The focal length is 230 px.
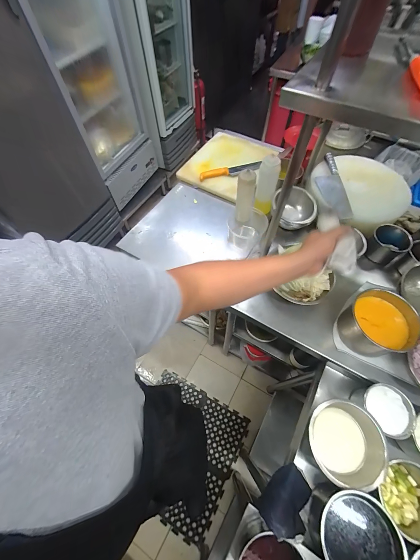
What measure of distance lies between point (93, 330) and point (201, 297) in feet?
0.855

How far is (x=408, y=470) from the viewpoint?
1.711ft

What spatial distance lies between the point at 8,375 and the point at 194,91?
211.8 centimetres

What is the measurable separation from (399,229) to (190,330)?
118.2cm

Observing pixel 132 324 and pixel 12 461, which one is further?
pixel 132 324

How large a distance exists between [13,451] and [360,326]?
27.99 inches

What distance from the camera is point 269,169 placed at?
74.0cm

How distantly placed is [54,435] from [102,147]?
1.548 m

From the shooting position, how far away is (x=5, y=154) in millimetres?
1026

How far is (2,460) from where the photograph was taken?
123 mm

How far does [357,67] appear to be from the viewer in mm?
431

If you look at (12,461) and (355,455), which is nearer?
(12,461)

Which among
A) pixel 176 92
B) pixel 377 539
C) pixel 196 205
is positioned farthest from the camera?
pixel 176 92

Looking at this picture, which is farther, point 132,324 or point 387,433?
point 387,433

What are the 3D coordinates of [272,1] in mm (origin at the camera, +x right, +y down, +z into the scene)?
(503, -2246, 1853)

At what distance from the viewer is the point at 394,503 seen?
508 millimetres

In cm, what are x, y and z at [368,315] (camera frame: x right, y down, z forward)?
(43.2, 9.7, 61.3)

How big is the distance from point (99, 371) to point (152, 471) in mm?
358

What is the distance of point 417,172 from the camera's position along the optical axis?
1.334 metres

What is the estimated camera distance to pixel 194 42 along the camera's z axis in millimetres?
1765

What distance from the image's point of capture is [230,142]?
3.331ft

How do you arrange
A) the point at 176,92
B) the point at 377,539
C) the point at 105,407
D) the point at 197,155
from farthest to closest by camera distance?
the point at 176,92
the point at 197,155
the point at 377,539
the point at 105,407

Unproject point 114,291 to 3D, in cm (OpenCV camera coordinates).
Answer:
(-7.4, 0.9, 17.7)
